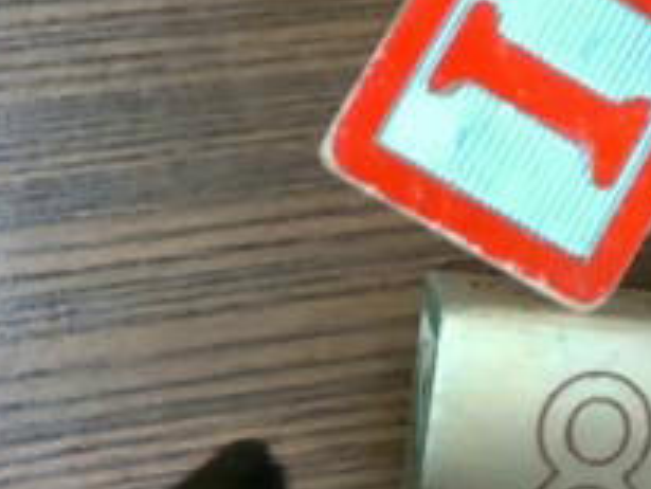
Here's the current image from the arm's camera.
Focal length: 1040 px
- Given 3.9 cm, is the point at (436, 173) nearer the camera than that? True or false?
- false
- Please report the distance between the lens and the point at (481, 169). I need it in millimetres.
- 93 mm
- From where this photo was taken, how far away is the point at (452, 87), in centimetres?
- 9.3 cm
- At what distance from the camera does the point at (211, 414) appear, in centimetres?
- 12.9 cm
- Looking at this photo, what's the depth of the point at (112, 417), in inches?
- 5.1 in
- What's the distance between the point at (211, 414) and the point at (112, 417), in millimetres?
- 11 mm
